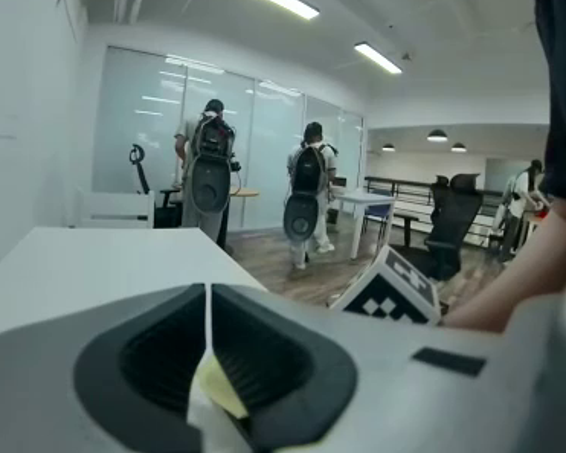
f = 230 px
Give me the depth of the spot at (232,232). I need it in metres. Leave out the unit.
3.29

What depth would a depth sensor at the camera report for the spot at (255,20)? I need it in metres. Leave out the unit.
2.50

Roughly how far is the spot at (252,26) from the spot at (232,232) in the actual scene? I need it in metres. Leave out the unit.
3.05

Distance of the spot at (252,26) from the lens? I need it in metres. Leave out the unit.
2.51

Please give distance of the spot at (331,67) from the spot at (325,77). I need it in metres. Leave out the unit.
0.29

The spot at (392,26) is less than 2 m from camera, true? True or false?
false

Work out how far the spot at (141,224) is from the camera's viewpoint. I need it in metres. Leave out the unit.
0.92

